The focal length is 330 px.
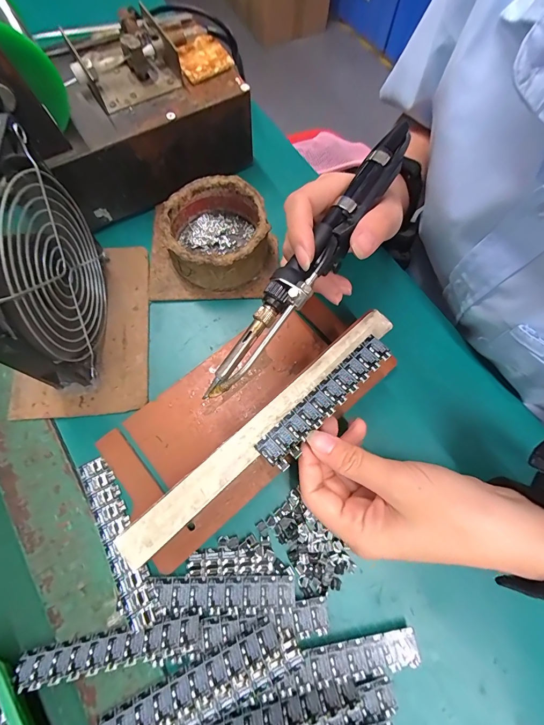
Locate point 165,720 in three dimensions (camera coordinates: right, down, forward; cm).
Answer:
(-5.8, 19.5, 18.0)

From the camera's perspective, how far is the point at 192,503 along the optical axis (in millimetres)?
193

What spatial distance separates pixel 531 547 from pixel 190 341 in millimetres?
244

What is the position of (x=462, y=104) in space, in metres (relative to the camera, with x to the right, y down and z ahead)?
(0.123, -0.166, 0.212)

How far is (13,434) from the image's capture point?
0.238m

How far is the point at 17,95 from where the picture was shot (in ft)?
0.637

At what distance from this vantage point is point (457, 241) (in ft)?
0.758

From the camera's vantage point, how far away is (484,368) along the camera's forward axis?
0.851 ft

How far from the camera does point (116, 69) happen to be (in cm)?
25.5

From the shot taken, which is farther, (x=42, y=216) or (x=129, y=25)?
(x=129, y=25)

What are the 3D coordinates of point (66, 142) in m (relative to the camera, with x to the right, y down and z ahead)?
(-0.144, -0.153, 0.230)

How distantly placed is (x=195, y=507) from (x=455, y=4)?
377mm

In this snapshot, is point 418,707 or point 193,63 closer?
point 418,707

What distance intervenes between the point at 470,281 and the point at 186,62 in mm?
275

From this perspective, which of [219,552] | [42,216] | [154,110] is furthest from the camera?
[154,110]

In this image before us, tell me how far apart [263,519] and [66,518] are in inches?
5.20

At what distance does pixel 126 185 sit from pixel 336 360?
0.222 m

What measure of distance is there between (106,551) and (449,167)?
1.126ft

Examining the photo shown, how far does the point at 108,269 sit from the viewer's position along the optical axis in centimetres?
28.1

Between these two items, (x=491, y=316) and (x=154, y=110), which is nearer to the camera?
(x=491, y=316)

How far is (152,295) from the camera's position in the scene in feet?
0.897

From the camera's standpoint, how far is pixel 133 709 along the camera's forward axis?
0.611ft

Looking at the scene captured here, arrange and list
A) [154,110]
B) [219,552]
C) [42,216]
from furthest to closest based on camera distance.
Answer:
[154,110], [219,552], [42,216]
